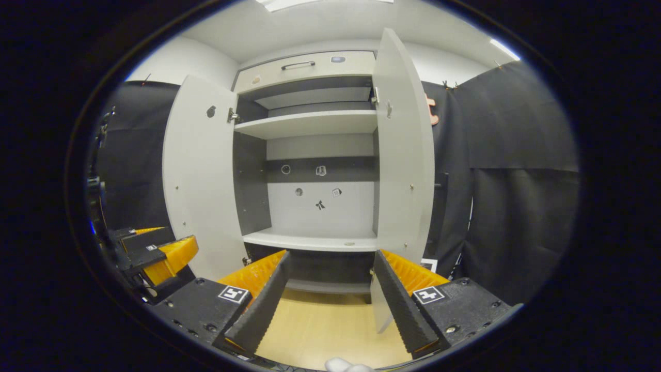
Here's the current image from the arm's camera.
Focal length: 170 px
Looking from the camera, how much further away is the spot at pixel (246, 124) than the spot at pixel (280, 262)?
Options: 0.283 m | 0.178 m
0.283 m
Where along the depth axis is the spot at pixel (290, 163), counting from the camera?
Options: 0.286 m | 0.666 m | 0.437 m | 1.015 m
0.666 m
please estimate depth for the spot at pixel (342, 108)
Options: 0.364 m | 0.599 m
0.599 m
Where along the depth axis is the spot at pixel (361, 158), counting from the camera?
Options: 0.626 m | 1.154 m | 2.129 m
0.626 m
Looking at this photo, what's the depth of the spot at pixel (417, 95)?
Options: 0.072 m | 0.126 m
0.126 m
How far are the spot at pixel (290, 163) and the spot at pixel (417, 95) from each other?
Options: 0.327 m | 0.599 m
0.599 m
